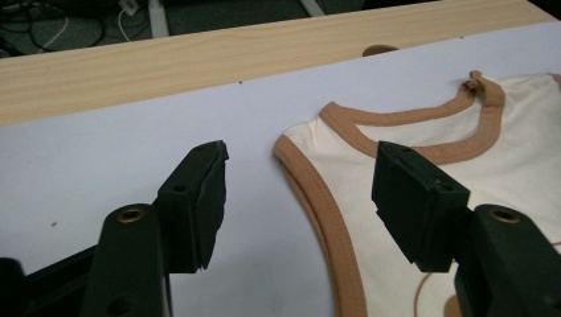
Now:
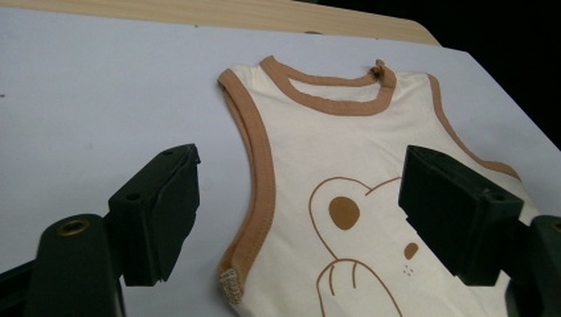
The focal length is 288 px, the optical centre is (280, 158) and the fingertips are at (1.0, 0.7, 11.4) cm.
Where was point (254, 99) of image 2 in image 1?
[319, 170]
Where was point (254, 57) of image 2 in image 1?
[311, 107]
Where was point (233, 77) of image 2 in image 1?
[290, 145]
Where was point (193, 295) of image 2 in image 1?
out of view
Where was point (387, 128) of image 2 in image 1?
[504, 169]
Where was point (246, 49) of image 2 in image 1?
[300, 99]
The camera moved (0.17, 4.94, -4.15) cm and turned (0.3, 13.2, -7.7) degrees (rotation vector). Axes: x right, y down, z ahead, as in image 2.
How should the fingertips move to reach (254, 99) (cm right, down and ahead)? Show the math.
Same point in image 1: (319, 170)
Lens distortion: small
With the camera's turn undone = (319, 170) rotated by (-0.3, -13.2, 7.7) degrees = (250, 172)
Disparity in y = 172 - 99 = 73 px
Pixels from centre = 172 - 158 = 14 px
Depth = (focal length * move down - pixels from centre * move ahead) / disparity = (288 * 4.94 - 14 * (-4.15)) / 73 = (1422.72 - (-58.1)) / 73 = 1480.82 / 73 = 20.3 cm
Right of the camera = (x - centre x) * depth / focal length = (254 - 280) * 20.3 / 288 = -1.8 cm
Down from the camera = (y - centre y) * depth / focal length = (99 - 158) * 20.3 / 288 = -4.2 cm
Offset = (right, down, depth) - fingertips = (-1.8, -4.2, 20.3) - (1.0, 0.7, 11.4) = (-2.8, -4.9, 8.9) cm
Between the fingers? no
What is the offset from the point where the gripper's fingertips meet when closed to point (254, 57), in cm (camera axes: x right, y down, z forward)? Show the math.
Same point in image 1: (311, 107)
Lens distortion: small
With the camera's turn undone = (311, 107) rotated by (-0.3, -13.2, 7.7) degrees = (251, 109)
Disparity in y = 109 - 57 = 52 px
Pixels from centre = 109 - 158 = -49 px
Depth = (focal length * move down - pixels from centre * move ahead) / disparity = (288 * 4.94 - (-49) * (-4.15)) / 52 = (1422.72 - 203.35) / 52 = 1219.37 / 52 = 23.4 cm
Right of the camera = (x - centre x) * depth / focal length = (254 - 280) * 23.4 / 288 = -2.1 cm
Down from the camera = (y - centre y) * depth / focal length = (57 - 158) * 23.4 / 288 = -8.2 cm
Offset = (right, down, depth) - fingertips = (-2.1, -8.2, 23.4) - (1.0, 0.7, 11.4) = (-3.1, -8.9, 12.0) cm
Between the fingers? no
